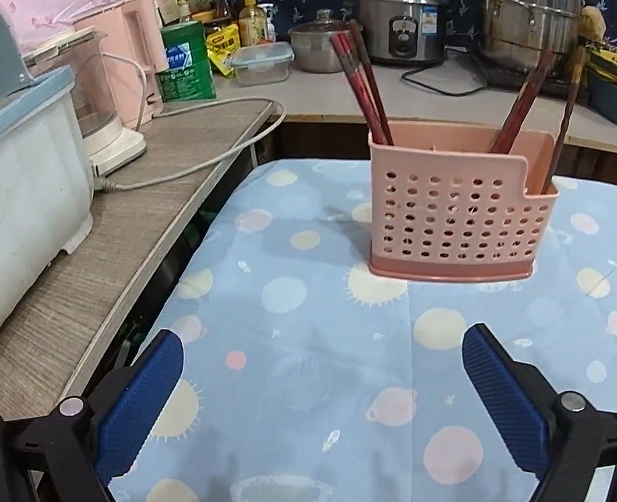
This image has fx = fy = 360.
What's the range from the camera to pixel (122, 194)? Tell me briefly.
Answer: Close to 42.2 cm.
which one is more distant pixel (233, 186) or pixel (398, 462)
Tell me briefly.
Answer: Pixel (233, 186), I'd say.
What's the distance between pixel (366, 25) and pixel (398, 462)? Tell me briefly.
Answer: roughly 90.3 cm
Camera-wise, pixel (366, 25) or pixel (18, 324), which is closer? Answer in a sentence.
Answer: It looks like pixel (18, 324) is nearer.
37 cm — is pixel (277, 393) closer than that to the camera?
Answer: Yes
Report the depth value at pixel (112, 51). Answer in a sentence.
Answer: Its depth is about 47.7 cm.
